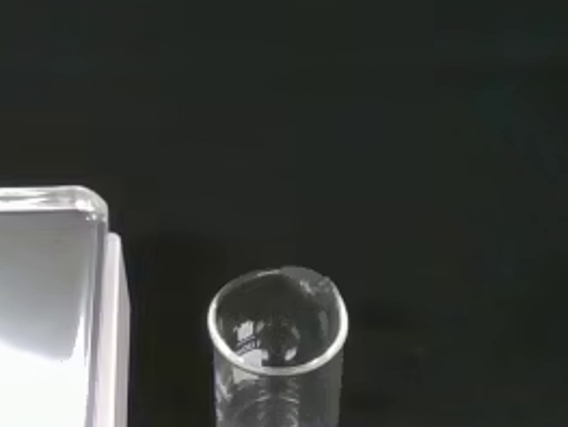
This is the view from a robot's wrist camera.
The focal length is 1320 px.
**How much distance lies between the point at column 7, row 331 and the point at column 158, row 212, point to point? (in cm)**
16.1

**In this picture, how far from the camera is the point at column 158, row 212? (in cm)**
64.7

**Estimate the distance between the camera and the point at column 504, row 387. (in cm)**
57.5

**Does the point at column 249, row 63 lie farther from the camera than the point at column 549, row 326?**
yes

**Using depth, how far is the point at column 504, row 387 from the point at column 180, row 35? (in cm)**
29.0

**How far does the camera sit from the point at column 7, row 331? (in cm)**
50.0

